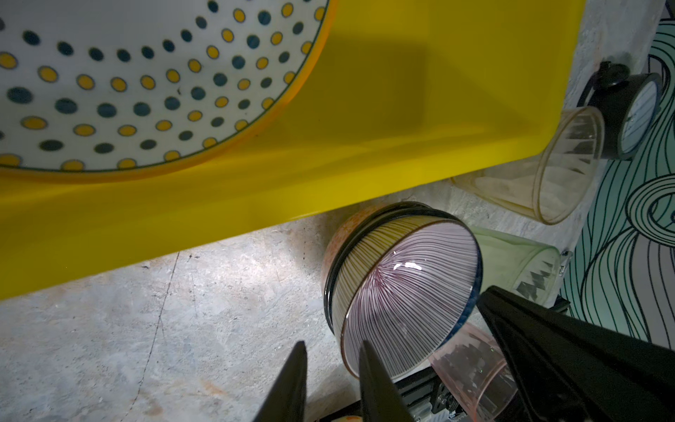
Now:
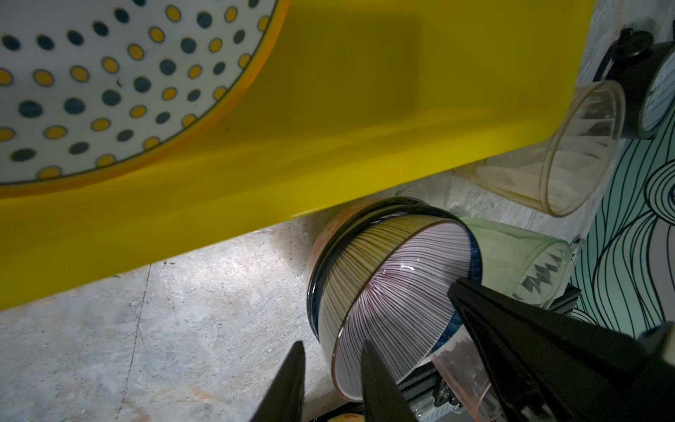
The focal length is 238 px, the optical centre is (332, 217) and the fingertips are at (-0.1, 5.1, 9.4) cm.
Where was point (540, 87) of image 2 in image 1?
[533, 110]
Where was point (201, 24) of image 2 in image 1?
[250, 45]
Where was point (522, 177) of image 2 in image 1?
[517, 187]
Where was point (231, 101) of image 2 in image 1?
[277, 111]
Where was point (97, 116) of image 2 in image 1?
[160, 118]
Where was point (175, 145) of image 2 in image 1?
[230, 145]
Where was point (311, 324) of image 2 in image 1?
[328, 316]
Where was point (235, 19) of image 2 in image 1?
[280, 43]
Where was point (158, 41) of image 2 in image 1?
[214, 57]
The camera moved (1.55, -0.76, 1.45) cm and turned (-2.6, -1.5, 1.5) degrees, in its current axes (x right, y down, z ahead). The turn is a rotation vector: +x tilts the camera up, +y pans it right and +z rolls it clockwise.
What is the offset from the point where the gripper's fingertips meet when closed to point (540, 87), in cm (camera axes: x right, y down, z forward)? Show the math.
In image 1: (533, 110)
Lens distortion: small
Without the rotation = (533, 110) rotated by (2.6, 1.5, -1.5) degrees = (546, 88)
Shift in x = 546 − 540 = 6 px, too small to triangulate
Depth ≈ 12.0 cm
Right of the camera ≈ 10.5 cm
Down from the camera ≈ -6.1 cm
From the fingertips = (right, down, depth) − fingertips = (10.5, -6.1, 12.0) − (-0.1, 5.1, 9.4) = (10.6, -11.2, 2.6) cm
Is that point where the fingertips would close? no
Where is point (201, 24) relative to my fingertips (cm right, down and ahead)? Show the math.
In image 1: (250, 45)
Lens distortion: small
Without the rotation = (250, 45) rotated by (2.6, 1.5, -1.5) degrees = (250, 32)
Shift in x = 250 − 201 = 49 px
Pixels from centre = 250 − 332 = -82 px
Depth = (focal length × move right − pixels from centre × move ahead) ÷ shift = (238 × 1.55 − (-82) × 1.45) ÷ 49 = (368.9 − (-118.9)) ÷ 49 = 487.8 ÷ 49 = 10.0 cm
Right of the camera ≈ -5.5 cm
Down from the camera ≈ -7.6 cm
From the fingertips = (right, down, depth) − fingertips = (-5.5, -7.6, 10.0) − (-0.1, 5.1, 9.4) = (-5.4, -12.7, 0.6) cm
Is that point where the fingertips would close? no
